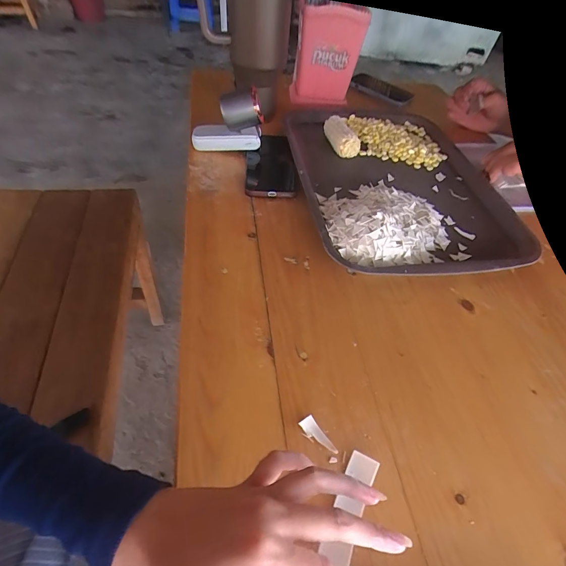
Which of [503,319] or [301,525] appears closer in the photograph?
[301,525]

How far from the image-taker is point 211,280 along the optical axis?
1.317 ft

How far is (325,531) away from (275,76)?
644mm

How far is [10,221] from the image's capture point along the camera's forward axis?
736mm

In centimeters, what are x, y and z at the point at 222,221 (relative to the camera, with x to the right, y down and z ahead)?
(-8.0, -8.0, 46.4)

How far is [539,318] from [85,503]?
47.2 cm

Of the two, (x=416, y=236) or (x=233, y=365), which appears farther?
(x=416, y=236)

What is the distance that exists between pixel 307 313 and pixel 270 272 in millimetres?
69

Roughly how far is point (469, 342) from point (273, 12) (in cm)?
54.2

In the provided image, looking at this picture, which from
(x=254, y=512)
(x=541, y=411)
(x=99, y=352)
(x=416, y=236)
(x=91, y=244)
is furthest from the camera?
(x=91, y=244)

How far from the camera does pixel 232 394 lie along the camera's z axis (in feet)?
1.053

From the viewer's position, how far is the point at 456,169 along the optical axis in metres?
0.598

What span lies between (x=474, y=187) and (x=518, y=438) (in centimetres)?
39.6

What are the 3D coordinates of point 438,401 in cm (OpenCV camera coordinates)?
(14.7, 11.2, 33.5)

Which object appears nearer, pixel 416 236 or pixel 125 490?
pixel 125 490

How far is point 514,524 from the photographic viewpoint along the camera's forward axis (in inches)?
10.86

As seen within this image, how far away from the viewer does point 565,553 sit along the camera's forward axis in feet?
0.875

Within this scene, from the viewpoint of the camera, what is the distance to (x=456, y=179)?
0.580 metres

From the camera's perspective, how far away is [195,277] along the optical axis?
402 mm

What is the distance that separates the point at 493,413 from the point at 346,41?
0.646m

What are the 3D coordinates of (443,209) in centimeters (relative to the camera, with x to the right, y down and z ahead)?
(23.5, -10.8, 51.8)

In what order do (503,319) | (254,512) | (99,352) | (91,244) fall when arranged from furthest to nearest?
(91,244), (99,352), (503,319), (254,512)

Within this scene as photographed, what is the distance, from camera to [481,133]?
714mm
